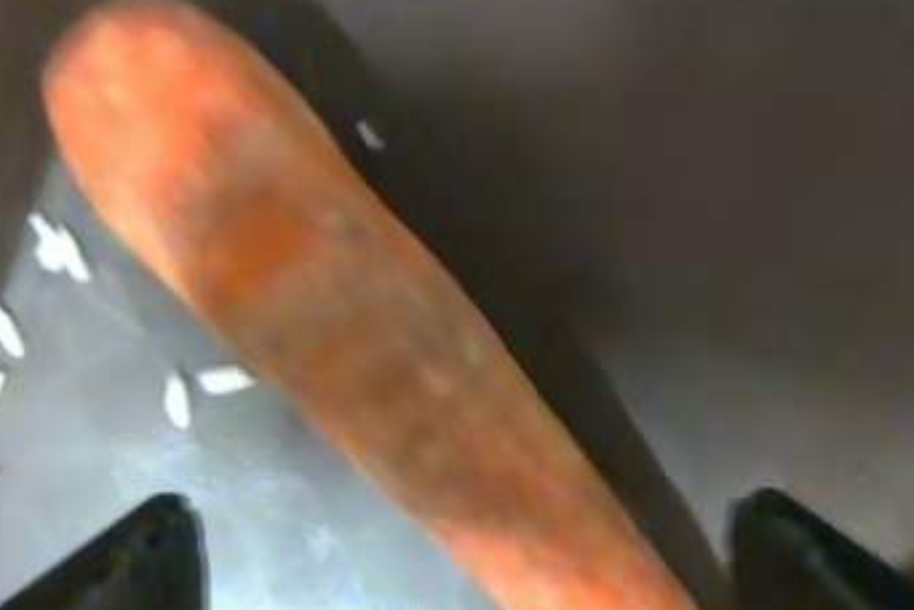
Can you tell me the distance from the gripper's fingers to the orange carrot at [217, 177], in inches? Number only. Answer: 1.8
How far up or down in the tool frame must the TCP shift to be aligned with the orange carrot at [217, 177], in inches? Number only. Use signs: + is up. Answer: 1.4
